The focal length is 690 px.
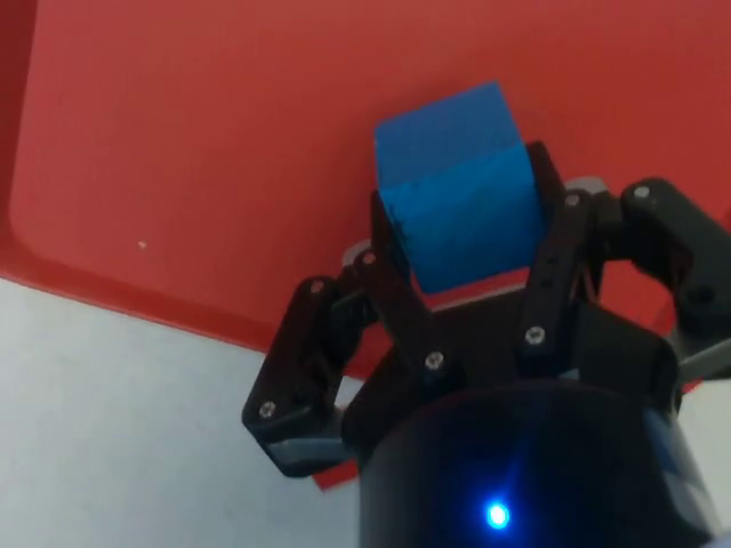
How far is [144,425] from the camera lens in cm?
39.3

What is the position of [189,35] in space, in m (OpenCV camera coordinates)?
(-0.072, -0.101, 0.282)

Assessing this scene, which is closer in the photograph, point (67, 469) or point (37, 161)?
point (37, 161)

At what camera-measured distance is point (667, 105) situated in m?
0.306

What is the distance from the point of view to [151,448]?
1.318 feet

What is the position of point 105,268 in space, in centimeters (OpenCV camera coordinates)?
(-12.7, -0.8, 33.8)

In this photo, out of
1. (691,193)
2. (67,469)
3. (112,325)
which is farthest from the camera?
(67,469)

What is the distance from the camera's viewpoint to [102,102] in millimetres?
295

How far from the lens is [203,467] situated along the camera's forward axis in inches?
16.20

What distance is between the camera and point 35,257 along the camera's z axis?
1.087 ft

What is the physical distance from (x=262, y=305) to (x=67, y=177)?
0.351ft

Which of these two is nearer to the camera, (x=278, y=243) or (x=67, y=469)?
(x=278, y=243)

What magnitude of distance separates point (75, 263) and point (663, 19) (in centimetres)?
28.2

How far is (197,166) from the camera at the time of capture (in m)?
0.312

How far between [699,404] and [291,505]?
248 mm

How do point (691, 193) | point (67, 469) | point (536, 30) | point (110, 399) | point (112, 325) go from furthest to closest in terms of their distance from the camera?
point (67, 469), point (110, 399), point (112, 325), point (691, 193), point (536, 30)

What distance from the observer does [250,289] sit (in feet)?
1.142

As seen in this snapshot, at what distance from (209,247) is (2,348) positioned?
12.6 centimetres

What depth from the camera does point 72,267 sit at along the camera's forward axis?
336 millimetres

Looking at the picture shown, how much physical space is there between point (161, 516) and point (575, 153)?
12.62 inches

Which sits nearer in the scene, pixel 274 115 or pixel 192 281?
pixel 274 115

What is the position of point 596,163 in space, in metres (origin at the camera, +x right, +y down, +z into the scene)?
(0.105, -0.056, 0.319)

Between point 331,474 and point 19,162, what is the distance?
218 millimetres
